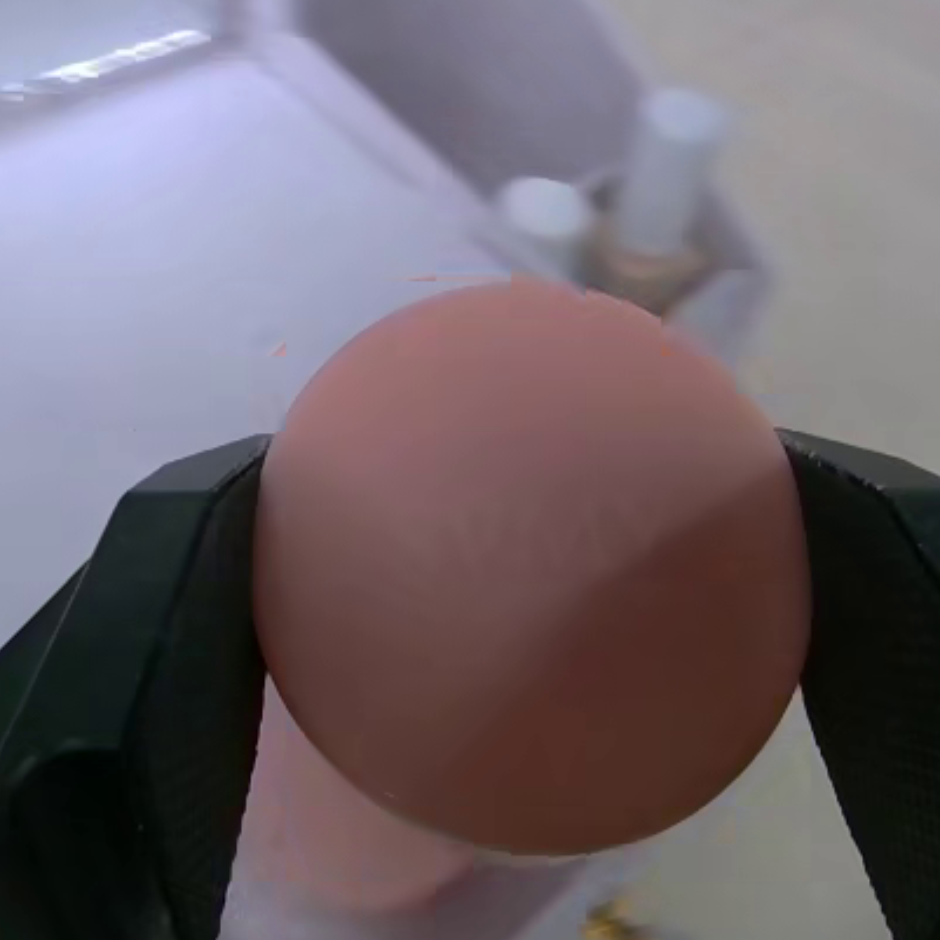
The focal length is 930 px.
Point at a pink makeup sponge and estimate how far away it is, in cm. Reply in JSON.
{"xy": [533, 591], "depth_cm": 8.0}
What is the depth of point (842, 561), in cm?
7.9
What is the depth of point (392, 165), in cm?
23.1
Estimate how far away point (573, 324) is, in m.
0.089
